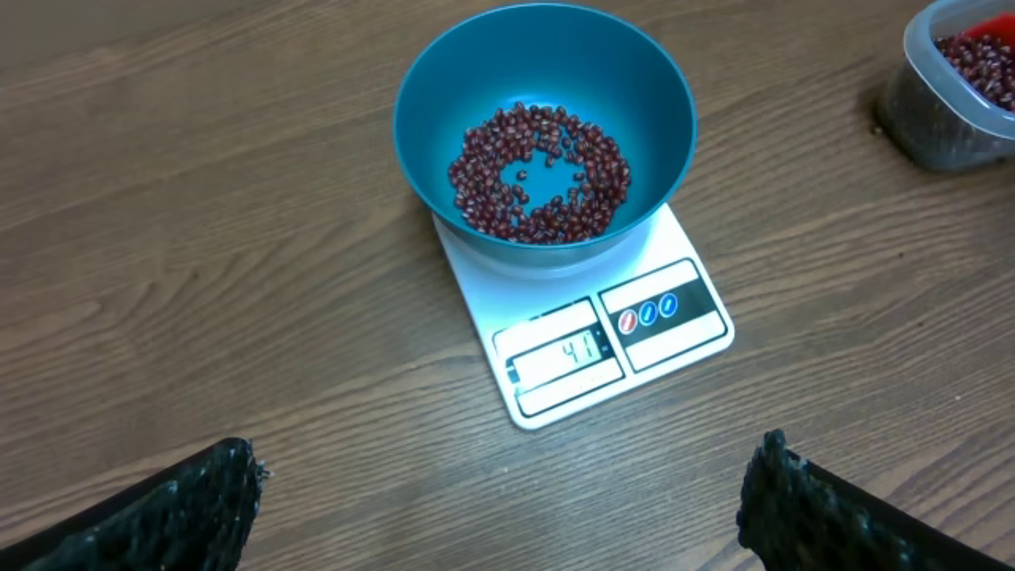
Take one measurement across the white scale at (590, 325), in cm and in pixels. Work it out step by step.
Actual size ~ 15.0 cm
Opposite edges: (476, 327), (688, 242)
Size in the image = sqrt((688 - 476)**2 + (327 - 242)**2) = 228 px
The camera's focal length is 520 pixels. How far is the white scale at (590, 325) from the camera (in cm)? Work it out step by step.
Distance = focal length * actual size / size in the image = 520 * 15.0 / 228 = 34.2 cm
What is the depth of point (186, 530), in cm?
7.6
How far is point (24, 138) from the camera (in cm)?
41.7
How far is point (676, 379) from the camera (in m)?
0.329
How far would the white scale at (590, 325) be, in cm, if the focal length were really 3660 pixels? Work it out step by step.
Distance = focal length * actual size / size in the image = 3660 * 15.0 / 228 = 240.8 cm
